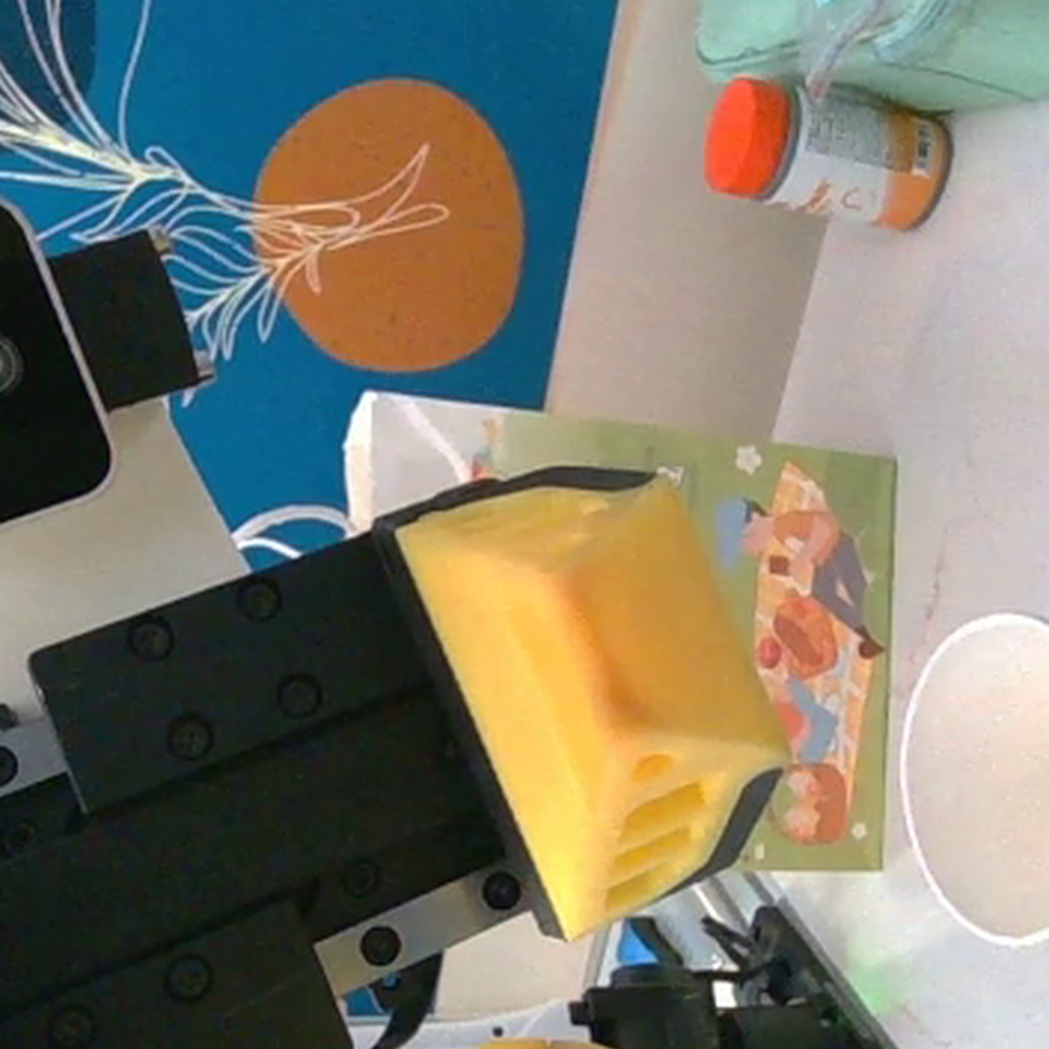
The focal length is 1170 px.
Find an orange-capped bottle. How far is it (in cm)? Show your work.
Position in the image: (851, 158)
Endpoints: (708, 130), (945, 174)
Size in the image = √((945 − 708)² + (174 − 130)²) = 241 px
Real size ≈ 11.6 cm
Depth = focal length × real size / size in the image = 1170 × 11.6 / 241 = 56.3 cm
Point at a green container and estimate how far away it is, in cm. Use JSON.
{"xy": [937, 40], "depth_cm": 45.3}
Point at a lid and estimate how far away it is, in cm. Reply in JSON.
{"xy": [753, 117], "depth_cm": 53.3}
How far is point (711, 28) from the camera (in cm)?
61.5
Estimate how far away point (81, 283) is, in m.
0.159
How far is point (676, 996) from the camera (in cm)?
55.2
